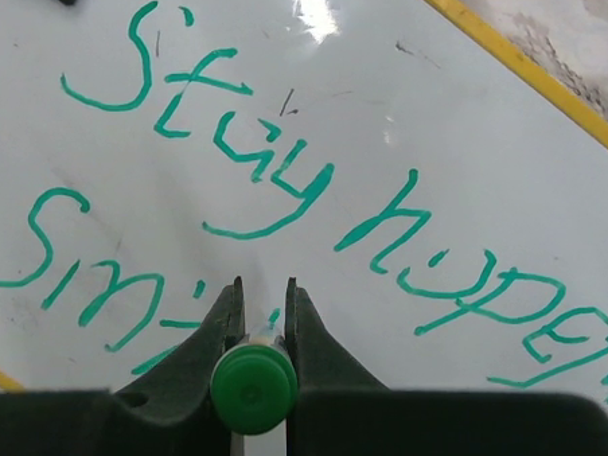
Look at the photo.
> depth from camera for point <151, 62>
17.2 cm
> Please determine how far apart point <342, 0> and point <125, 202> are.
10.0 cm
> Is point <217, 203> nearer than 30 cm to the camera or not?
yes
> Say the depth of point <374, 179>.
18.0 cm
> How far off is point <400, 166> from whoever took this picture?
17.8 cm
